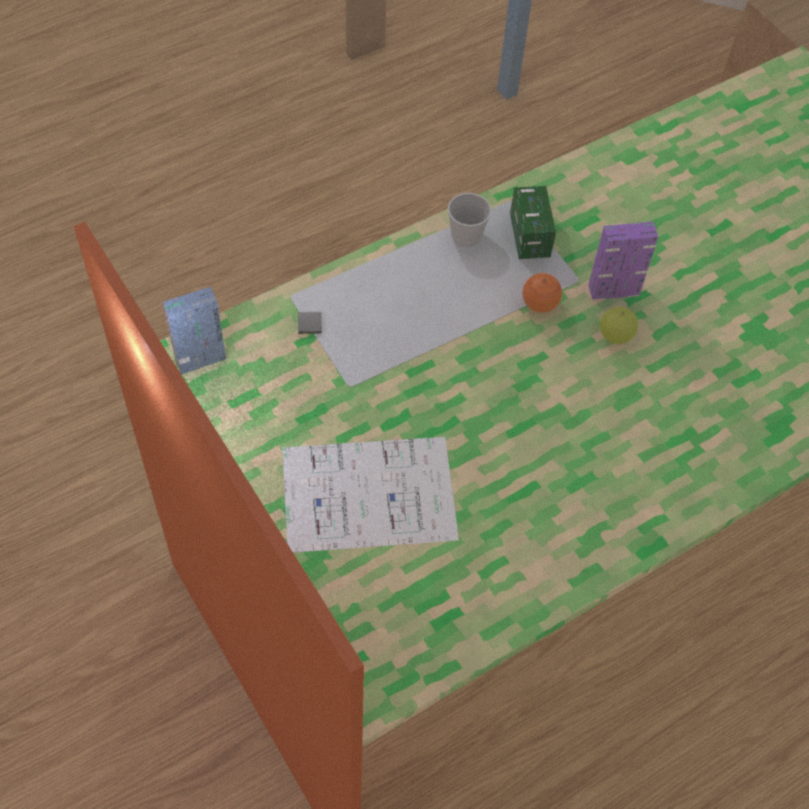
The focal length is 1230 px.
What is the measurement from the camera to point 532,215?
243.9 centimetres

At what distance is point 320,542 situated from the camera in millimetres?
2133

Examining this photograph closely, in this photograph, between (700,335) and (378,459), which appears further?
(700,335)

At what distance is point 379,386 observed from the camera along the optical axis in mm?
2309

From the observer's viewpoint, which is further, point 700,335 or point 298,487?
point 700,335

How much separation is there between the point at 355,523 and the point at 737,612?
53.43 inches

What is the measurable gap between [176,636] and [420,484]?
1087 mm

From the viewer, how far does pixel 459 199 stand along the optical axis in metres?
2.466

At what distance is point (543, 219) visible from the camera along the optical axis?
2434 mm

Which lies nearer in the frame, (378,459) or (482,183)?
(378,459)

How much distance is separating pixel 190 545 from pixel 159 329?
1.077 meters

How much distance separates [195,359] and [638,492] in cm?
84.7

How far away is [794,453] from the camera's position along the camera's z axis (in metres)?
2.263

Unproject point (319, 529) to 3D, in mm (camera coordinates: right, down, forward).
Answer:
(-147, 218, 2146)

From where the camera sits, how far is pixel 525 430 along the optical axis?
2.268 m

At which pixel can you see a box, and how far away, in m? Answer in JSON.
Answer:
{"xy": [195, 330], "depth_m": 2.215}

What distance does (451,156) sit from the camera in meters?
3.890

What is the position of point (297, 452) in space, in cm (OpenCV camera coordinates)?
(-19.4, 8.7, 222.6)
